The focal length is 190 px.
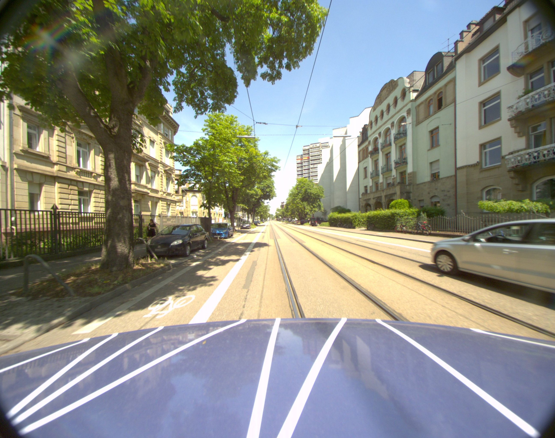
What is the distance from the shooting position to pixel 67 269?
267 inches

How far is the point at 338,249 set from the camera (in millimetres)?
10113

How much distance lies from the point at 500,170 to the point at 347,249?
15.0m

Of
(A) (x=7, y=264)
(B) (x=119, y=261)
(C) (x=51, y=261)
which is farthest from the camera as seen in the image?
(C) (x=51, y=261)

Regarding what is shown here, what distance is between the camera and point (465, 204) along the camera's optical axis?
17194mm

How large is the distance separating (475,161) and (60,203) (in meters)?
32.1

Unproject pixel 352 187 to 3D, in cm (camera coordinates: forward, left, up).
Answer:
(4403, -1663, 773)

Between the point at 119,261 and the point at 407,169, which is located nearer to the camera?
the point at 119,261

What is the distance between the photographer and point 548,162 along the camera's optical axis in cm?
1172

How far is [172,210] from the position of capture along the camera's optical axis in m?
28.6

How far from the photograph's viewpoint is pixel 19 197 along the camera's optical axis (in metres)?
11.3

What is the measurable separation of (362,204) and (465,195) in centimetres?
1572

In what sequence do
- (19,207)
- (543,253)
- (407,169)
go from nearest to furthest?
1. (543,253)
2. (19,207)
3. (407,169)

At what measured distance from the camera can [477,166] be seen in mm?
16404

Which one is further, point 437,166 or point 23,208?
point 437,166

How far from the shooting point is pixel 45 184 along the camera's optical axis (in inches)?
496

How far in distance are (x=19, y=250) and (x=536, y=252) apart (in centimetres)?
1408

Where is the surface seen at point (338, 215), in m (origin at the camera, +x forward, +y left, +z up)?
(32.61, -10.05, 0.99)

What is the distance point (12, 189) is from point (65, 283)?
1198 centimetres

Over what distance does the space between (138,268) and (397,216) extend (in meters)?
19.2

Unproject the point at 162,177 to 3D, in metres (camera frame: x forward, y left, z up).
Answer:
(26.47, 15.81, 5.89)

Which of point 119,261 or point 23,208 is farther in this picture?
point 23,208

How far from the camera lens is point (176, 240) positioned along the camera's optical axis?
919 cm
